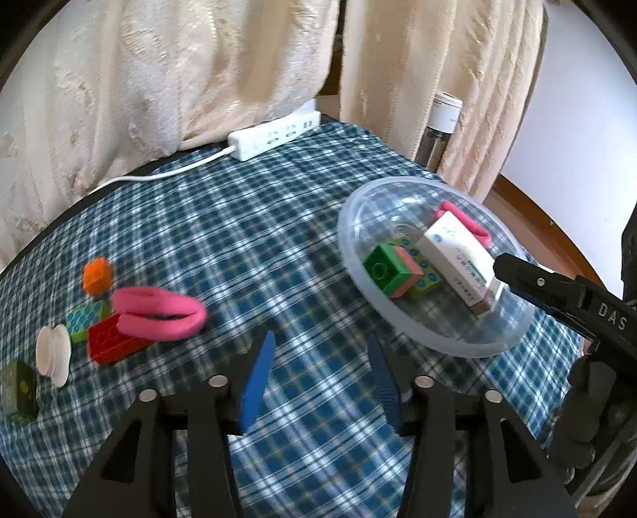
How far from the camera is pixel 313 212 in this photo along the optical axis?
0.27 meters

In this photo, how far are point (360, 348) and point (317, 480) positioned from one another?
10.6 cm

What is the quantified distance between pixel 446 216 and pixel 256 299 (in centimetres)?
20.3

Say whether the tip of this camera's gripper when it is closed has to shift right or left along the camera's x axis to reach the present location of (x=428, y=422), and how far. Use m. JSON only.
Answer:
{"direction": "right", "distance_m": 0.031}

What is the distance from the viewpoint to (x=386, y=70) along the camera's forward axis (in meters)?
0.38

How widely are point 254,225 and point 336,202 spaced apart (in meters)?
0.10

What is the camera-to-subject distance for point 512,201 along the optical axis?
177.1 centimetres

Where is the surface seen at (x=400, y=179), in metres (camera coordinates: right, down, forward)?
(0.098, -0.108, 0.269)

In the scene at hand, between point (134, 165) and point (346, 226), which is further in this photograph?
point (134, 165)

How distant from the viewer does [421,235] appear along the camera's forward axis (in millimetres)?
262

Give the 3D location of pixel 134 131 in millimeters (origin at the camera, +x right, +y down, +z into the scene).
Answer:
(-279, -209, 247)

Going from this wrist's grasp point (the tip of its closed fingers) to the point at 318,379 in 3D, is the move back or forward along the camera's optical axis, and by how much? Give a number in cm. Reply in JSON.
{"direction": "forward", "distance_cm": 3.4}

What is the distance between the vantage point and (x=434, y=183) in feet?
0.90

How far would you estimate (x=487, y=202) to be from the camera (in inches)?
66.18

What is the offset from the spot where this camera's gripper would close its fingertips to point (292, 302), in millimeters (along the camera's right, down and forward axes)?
(-22, -8, 70)

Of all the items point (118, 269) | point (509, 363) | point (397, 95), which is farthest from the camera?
point (397, 95)

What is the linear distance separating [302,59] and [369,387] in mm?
397

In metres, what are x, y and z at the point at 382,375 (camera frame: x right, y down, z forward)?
(0.026, 0.043, 0.092)

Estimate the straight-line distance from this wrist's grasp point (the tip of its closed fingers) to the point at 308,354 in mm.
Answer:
54

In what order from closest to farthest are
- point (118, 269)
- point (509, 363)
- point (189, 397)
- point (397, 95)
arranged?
1. point (189, 397)
2. point (509, 363)
3. point (118, 269)
4. point (397, 95)

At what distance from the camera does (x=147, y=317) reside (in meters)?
0.15

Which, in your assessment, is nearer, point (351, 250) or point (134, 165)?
point (351, 250)

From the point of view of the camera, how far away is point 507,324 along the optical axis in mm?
196

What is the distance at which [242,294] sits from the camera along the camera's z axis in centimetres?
20.1

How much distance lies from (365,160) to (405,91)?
0.24m

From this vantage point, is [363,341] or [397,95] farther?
[397,95]

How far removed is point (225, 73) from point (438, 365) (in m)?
0.51
